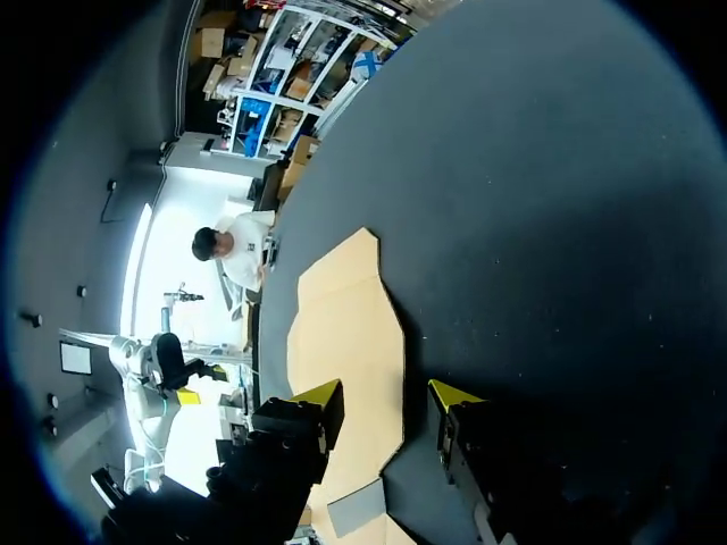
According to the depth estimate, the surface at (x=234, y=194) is 276.8 cm from the camera.
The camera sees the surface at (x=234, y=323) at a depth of 266.2 cm.
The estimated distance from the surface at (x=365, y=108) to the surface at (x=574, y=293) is 30.7 cm.
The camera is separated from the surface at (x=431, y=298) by 12.0 cm.
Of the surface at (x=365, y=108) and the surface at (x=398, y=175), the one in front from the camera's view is the surface at (x=398, y=175).
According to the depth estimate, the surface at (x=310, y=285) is 27.9 cm from the camera.
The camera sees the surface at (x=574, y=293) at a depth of 6.2 cm.
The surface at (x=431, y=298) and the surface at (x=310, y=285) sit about 19.4 cm from each other.
